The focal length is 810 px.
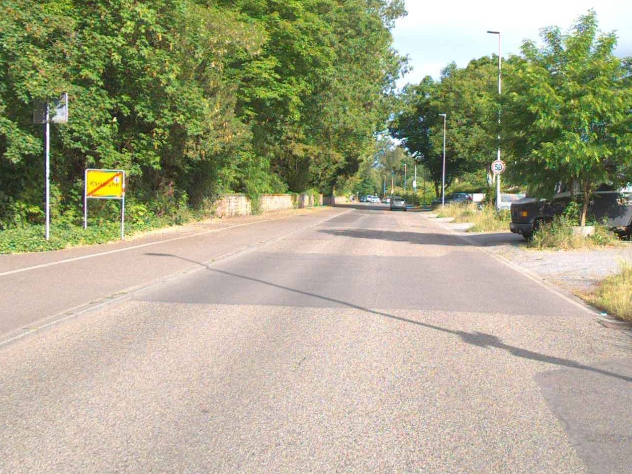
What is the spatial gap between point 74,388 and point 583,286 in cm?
959

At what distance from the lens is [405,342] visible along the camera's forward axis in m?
8.31

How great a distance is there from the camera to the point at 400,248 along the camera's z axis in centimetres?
2208

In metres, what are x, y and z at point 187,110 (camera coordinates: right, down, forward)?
(-3.81, -3.59, 24.50)

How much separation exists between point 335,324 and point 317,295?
2.55m

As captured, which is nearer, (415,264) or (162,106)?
(415,264)

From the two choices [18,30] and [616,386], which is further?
[18,30]

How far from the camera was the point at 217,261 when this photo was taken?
1673 centimetres

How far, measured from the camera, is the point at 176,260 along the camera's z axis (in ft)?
53.4

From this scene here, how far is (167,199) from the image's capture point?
2980 centimetres

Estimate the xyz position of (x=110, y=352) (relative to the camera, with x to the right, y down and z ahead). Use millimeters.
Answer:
(-1911, 1020, 7804)

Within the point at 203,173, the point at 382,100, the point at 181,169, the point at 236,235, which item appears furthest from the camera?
the point at 382,100

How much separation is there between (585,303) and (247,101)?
32.5 m

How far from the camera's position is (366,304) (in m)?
10.9

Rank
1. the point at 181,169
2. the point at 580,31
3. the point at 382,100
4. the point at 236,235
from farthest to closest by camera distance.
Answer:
the point at 382,100
the point at 181,169
the point at 236,235
the point at 580,31

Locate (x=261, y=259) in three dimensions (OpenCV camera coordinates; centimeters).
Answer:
(-117, 46, 1762)

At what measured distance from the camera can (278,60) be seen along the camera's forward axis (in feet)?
124

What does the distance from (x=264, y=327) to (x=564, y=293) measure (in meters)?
5.86

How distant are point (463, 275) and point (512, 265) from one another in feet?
9.68

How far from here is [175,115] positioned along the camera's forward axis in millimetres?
23963

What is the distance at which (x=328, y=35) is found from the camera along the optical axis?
155 feet

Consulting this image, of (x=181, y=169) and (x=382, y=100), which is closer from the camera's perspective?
(x=181, y=169)

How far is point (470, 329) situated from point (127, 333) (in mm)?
3703
